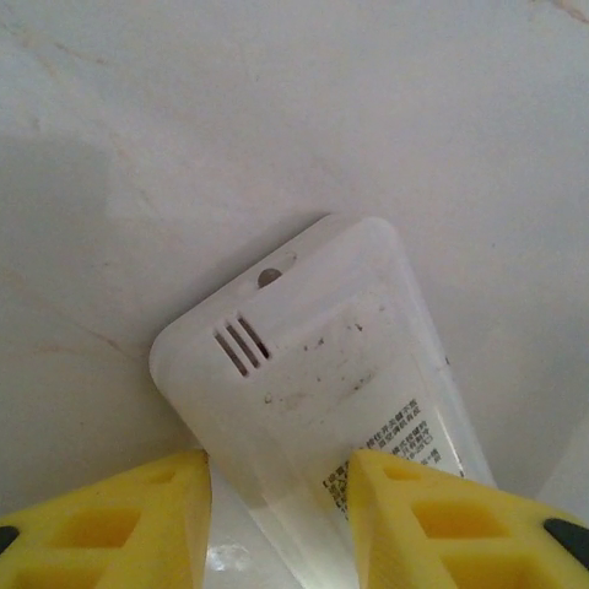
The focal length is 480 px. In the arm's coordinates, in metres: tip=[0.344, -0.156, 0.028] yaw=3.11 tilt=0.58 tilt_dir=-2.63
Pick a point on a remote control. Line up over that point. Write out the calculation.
Remote control: at (308, 368)
Going straight down, the gripper lands at: (280, 473)
Error right in the picture ≈ 0.003 m
Error up in the picture ≈ 0.023 m
Picture right, in the arm's axes = (cos(yaw), sin(yaw)) = (cos(3.11), sin(3.11)) = (-1.000, 0.032)
Picture up, in the arm's axes = (-sin(yaw), cos(yaw)) = (-0.032, -1.000)
Move = error right × picture right + error up × picture up = 0.003 × (-1.000, 0.032) + 0.023 × (-0.032, -1.000) = (-0.004, -0.023) m
Target = tip + move = (0.344, -0.156) + (-0.004, -0.023) = (0.340, -0.179) m
Distance to move = √((-0.004)² + (-0.023)²) = 0.023 m
Already lined up (within 0.02 m)? 0.023 ≥ 0.02, so no
